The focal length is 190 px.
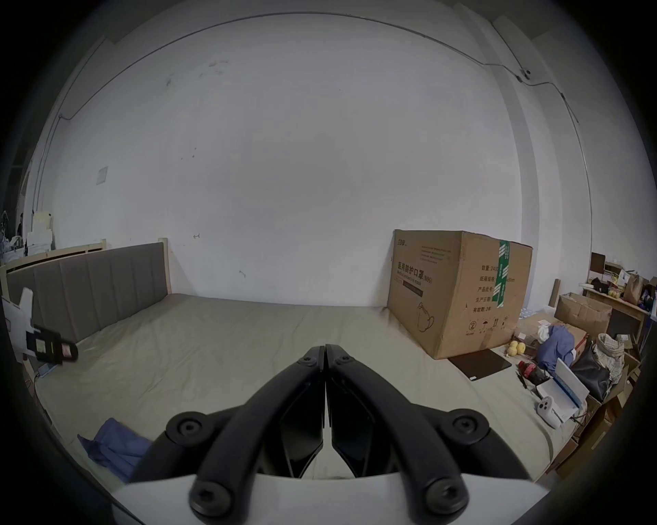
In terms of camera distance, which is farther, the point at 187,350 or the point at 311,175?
the point at 311,175

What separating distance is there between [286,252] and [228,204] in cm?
47.2

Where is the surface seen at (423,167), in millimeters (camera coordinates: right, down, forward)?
(630, -633, 1098)

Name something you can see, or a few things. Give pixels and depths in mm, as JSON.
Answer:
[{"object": "large brown cardboard box", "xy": [457, 294], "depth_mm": 587}, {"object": "creased olive-green sheet", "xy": [220, 350], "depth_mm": 597}, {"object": "dark flat mat", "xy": [480, 363], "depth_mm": 553}]

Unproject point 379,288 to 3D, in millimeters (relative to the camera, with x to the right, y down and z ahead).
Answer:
(323, 166, 1208)

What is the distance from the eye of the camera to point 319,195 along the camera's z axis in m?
1.088

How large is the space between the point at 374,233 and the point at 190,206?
3.915 feet

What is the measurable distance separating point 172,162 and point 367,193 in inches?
53.92

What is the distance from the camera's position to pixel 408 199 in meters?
1.127

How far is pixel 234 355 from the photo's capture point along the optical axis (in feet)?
1.920

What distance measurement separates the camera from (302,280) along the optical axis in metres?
1.160

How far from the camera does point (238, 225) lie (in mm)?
1077

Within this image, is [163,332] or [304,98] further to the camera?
[304,98]

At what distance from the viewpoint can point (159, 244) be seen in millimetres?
949

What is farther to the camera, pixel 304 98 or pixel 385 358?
pixel 304 98

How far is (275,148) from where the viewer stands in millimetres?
1019

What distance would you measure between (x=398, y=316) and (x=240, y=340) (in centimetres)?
81.9

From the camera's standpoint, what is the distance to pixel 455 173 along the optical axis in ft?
3.664
